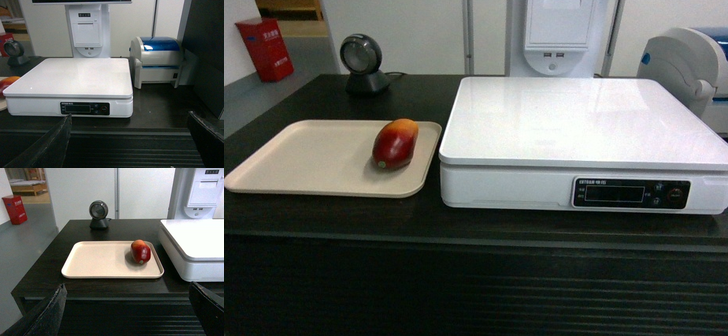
(1) What's the distance to the mango at pixel [140, 251] from the camera position? Round it. Spell it out.
Solution: Forty-six centimetres
(2) Range to the surface at [178, 286]? Round it. Spell it out.
Solution: Thirty-nine centimetres
(3) Depth to the surface at [98, 267], please. Round it. Spell it out.
Solution: Forty-eight centimetres
